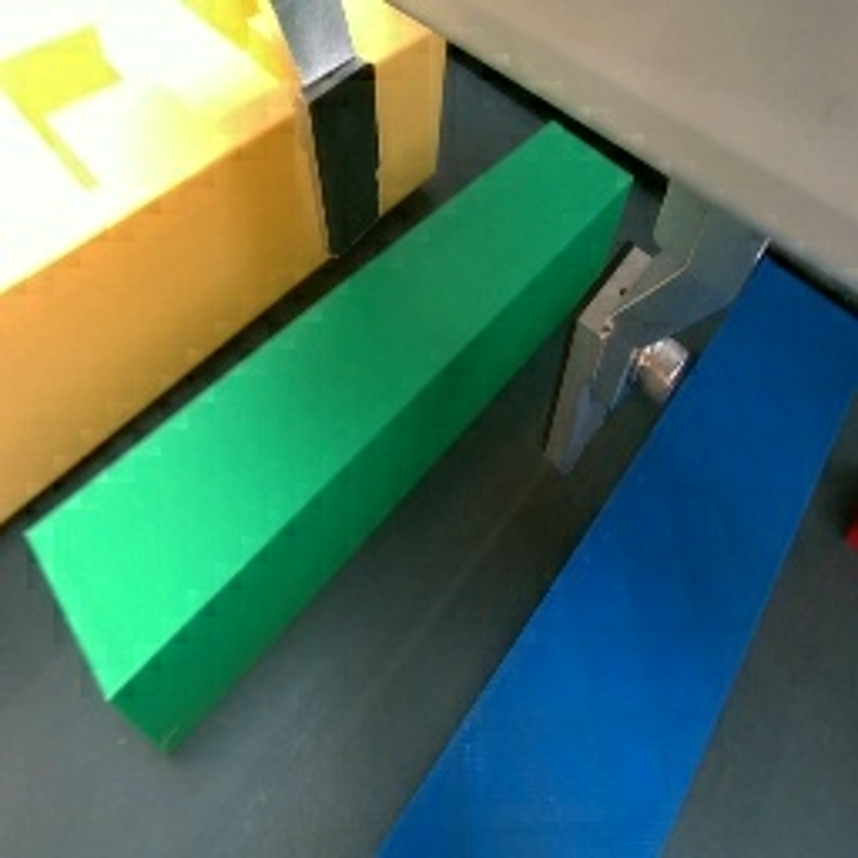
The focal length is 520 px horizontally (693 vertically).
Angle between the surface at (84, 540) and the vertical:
89°
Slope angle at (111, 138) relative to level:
1°
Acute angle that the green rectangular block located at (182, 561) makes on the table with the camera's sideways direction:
46°
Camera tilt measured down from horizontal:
53°
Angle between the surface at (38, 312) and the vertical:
1°
